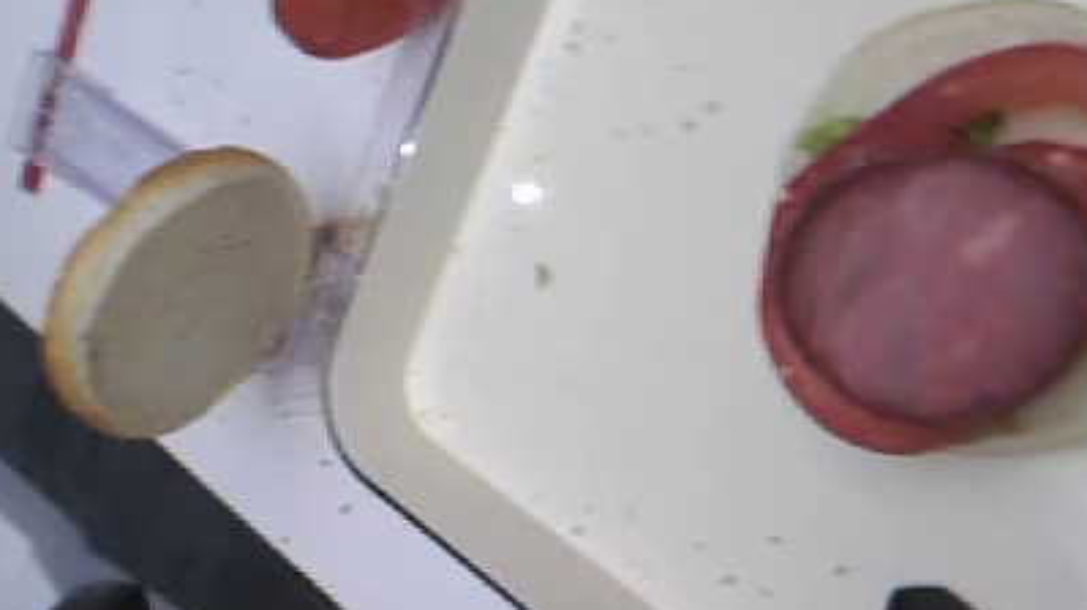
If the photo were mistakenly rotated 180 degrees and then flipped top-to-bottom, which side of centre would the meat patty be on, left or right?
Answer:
left
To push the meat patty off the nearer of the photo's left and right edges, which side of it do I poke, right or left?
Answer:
left
